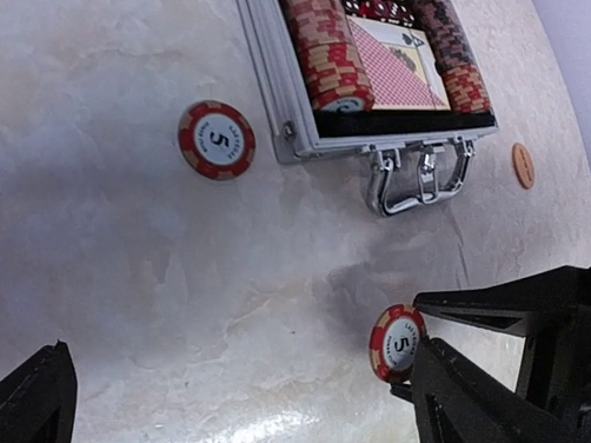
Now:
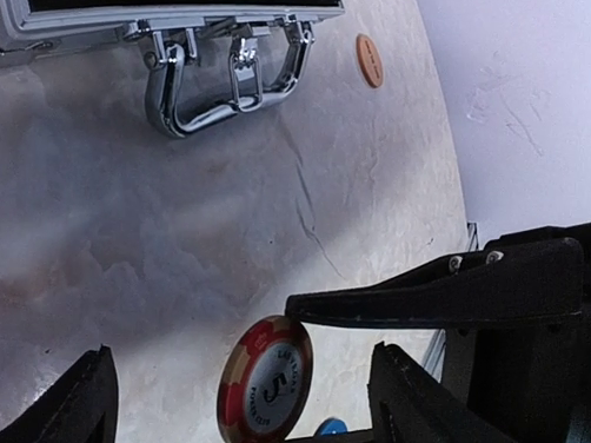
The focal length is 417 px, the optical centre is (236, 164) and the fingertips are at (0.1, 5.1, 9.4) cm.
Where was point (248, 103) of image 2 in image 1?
[429, 197]
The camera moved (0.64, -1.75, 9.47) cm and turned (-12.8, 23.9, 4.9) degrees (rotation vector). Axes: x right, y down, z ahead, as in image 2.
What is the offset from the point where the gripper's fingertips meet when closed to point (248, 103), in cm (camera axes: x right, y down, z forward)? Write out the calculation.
Same point in image 1: (429, 197)
Lens distortion: too large to triangulate
Depth by eye ≈ 18.3 cm
Right of the camera = (x − centre x) × depth / focal length = (248 − 236) × 18.3 / 417 = 0.5 cm
Down from the camera = (y − centre y) × depth / focal length = (103 − 164) × 18.3 / 417 = -2.7 cm
Offset = (right, down, depth) − fingertips = (0.5, -2.7, 18.3) − (0.1, 5.1, 9.4) = (0.4, -7.8, 8.9) cm
If I closed now, would that point be between the fingertips? no
